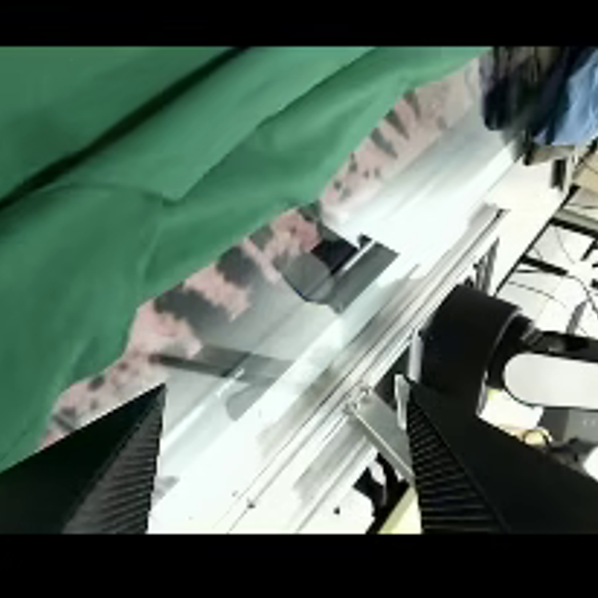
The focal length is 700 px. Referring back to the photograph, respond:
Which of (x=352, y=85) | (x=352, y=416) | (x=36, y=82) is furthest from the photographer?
(x=352, y=416)

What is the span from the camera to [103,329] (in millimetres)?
278

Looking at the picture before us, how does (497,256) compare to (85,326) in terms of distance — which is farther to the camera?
(497,256)

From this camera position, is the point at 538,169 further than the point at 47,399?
Yes

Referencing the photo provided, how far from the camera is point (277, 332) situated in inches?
20.45

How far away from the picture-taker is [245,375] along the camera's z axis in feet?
1.674

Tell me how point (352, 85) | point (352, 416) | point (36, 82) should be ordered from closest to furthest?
point (36, 82)
point (352, 85)
point (352, 416)

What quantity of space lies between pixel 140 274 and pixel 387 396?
1.598 feet

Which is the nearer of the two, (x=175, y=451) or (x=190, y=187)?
(x=190, y=187)

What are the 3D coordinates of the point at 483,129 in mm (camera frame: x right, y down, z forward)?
(182, -168, 695)

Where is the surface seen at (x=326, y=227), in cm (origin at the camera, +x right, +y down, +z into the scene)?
(2.0, -5.3, 52.1)

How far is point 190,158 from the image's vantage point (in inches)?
10.99

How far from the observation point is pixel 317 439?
2.009 feet

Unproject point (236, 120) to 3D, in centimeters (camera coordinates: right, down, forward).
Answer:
(-2.6, -7.6, 29.5)

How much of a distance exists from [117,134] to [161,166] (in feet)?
0.065

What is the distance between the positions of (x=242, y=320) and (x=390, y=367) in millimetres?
267

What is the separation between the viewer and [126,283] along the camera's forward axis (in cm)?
27.9

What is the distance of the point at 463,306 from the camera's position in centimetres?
73.1

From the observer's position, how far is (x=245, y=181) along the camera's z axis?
0.323 meters

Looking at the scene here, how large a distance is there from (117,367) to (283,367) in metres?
0.181

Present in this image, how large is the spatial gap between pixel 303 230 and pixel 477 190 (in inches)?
12.68

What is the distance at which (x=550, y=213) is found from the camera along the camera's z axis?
107.5cm

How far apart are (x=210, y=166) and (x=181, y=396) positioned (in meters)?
0.204
